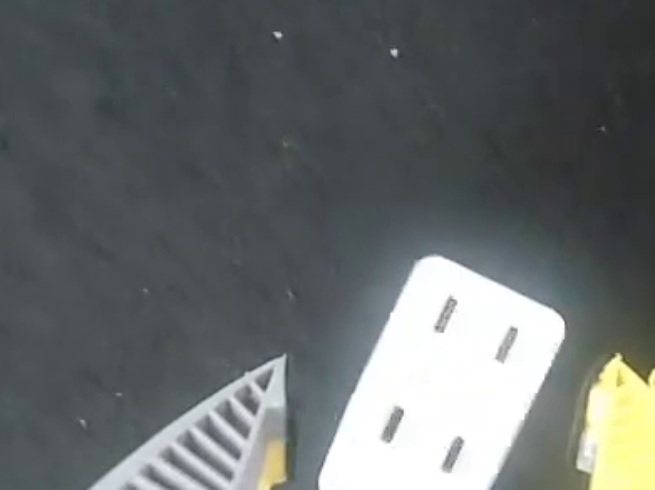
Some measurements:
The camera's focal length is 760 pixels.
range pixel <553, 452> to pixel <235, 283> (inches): 2.9
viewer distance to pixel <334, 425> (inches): 6.2
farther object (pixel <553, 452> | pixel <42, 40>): pixel <42, 40>
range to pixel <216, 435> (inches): 4.2
